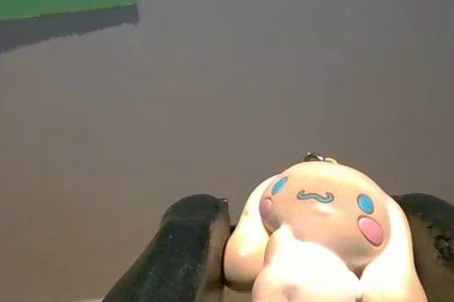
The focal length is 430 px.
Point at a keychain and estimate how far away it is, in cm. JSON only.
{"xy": [319, 253], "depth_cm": 7.7}
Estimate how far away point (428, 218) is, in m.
0.082
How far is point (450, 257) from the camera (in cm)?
7.2
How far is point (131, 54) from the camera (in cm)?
56.6
